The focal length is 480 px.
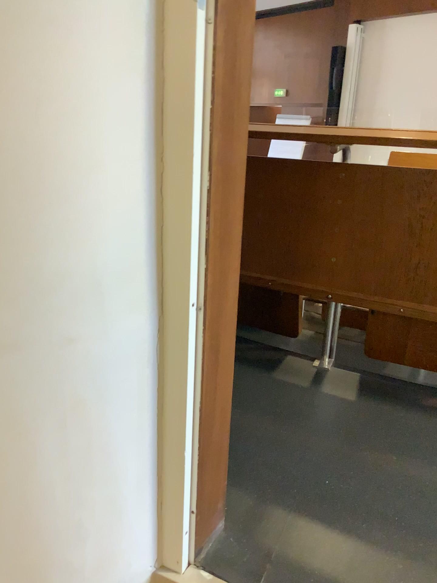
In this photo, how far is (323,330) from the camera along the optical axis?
1.81m

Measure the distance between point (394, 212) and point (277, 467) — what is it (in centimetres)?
80

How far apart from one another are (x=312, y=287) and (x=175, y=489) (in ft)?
3.14

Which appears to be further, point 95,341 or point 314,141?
point 314,141

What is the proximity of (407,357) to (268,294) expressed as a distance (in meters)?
0.55

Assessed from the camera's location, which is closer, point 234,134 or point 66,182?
point 66,182

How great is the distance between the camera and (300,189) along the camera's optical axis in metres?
1.54

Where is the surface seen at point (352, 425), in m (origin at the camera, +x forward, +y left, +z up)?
(1.34, -0.37, -0.39)

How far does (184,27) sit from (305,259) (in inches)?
43.1

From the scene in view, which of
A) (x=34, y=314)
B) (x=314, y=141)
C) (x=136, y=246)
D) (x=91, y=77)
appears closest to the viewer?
(x=91, y=77)

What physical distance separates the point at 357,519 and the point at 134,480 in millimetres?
512

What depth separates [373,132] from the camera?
1.33 metres

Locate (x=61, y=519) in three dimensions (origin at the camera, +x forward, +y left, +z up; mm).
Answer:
(733, 236, -354)

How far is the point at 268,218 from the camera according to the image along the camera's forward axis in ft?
5.37

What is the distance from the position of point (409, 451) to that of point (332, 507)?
320mm

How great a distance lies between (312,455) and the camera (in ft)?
3.97

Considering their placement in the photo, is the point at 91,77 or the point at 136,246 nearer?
the point at 91,77

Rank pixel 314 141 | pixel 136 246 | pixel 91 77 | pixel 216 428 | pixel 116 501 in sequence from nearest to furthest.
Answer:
pixel 91 77 < pixel 136 246 < pixel 116 501 < pixel 216 428 < pixel 314 141

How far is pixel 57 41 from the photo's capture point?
543 mm

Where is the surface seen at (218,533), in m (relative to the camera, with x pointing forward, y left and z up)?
(0.96, 0.00, -0.49)

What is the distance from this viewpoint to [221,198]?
72 centimetres

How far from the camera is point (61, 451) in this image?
2.30 ft

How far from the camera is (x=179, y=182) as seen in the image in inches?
26.1
